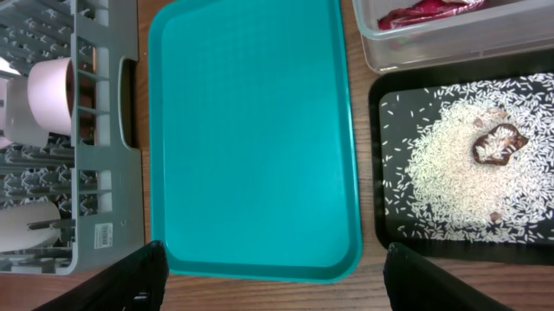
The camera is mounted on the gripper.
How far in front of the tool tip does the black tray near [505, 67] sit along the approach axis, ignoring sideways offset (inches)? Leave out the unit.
9
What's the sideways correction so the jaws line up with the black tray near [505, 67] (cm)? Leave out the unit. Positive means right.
+23
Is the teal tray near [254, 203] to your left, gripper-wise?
Yes
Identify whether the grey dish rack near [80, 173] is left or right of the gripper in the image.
left
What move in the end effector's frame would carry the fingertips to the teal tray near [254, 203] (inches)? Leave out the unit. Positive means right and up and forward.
(-1, -6, +10)
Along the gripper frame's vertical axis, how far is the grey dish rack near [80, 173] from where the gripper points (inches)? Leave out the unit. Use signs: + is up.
-4
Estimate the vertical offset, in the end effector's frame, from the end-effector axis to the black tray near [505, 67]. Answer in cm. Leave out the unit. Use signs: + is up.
+3
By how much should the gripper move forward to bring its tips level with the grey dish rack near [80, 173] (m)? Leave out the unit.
0.25
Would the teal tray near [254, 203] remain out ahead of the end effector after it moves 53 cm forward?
No
